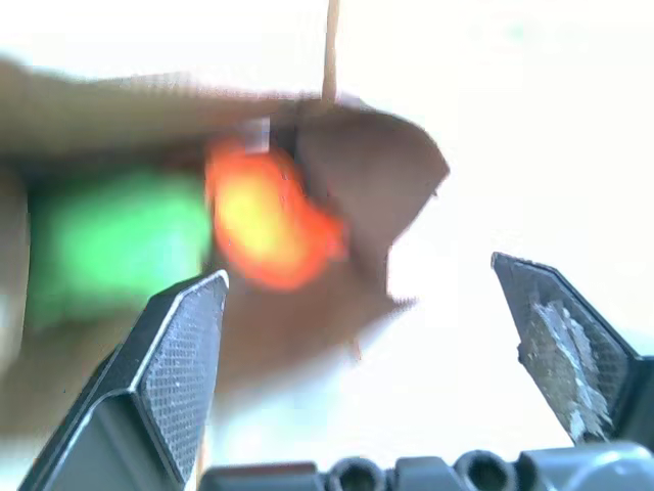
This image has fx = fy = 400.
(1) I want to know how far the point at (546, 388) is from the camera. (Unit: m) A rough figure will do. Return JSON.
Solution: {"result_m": 0.08}
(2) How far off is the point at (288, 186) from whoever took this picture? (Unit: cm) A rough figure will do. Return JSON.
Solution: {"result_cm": 21}
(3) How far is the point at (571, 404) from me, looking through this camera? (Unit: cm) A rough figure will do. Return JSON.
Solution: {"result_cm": 8}
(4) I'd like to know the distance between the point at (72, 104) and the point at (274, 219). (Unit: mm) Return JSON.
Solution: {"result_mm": 97}
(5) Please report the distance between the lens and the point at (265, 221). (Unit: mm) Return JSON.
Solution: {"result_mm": 202}
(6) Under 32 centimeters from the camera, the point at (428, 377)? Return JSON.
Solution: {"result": true}
